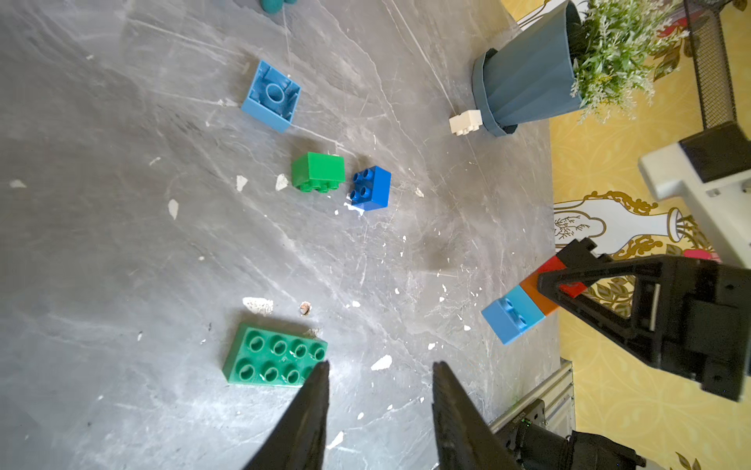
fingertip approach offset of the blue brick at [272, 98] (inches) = 6.1
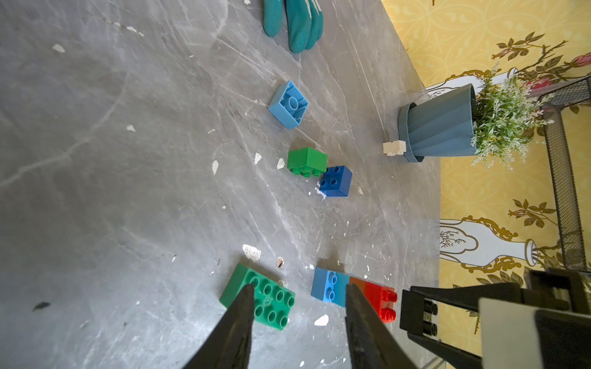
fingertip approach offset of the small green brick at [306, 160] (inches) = 5.2
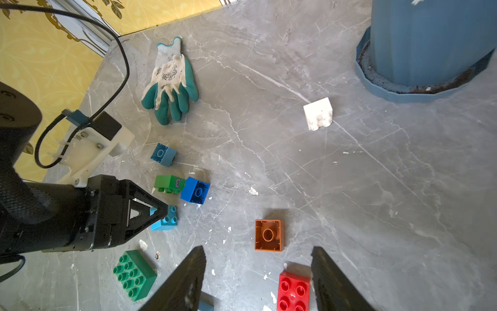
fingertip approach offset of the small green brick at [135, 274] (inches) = 3.6
